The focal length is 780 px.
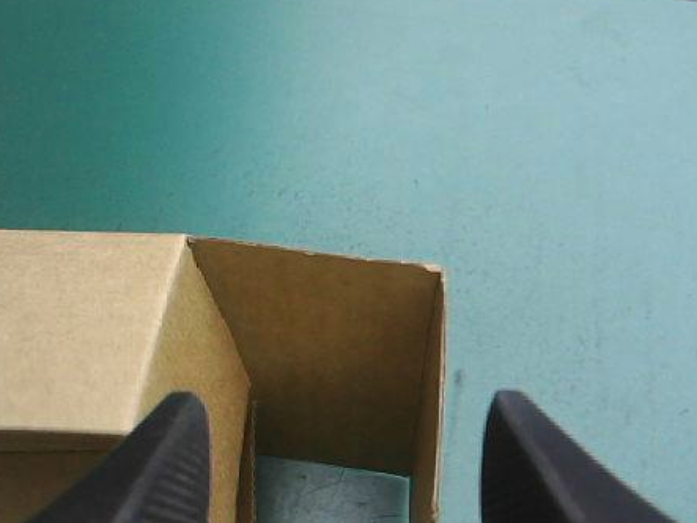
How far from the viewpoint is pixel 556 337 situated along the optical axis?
1.613ft

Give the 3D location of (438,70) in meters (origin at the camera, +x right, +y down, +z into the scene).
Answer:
(0.069, -0.148, 0.598)

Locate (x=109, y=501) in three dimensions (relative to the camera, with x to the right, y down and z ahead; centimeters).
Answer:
(-2.6, 2.7, 8.7)

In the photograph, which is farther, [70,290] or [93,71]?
[93,71]

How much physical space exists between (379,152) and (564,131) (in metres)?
0.137

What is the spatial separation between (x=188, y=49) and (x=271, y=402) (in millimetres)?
318

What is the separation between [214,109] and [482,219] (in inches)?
8.35

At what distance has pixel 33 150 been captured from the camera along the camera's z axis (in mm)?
548

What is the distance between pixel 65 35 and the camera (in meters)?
0.603

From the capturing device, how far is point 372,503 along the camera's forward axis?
0.438 m

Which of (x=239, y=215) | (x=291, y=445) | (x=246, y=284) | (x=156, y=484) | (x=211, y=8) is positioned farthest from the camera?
(x=211, y=8)

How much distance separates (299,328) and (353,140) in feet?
0.790

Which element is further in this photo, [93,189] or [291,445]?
[93,189]

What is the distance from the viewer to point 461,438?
1.503ft

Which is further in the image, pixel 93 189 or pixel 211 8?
pixel 211 8

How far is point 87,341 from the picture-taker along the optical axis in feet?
0.870

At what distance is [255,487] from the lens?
440 mm

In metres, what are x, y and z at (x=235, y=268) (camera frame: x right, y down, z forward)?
(-0.047, 0.003, 0.323)

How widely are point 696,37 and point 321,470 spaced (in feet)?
1.487

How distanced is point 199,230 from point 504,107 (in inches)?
9.63

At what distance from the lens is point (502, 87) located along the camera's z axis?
592 millimetres

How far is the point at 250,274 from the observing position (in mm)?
326

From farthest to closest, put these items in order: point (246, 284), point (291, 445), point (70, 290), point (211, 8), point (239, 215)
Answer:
point (211, 8)
point (239, 215)
point (291, 445)
point (246, 284)
point (70, 290)
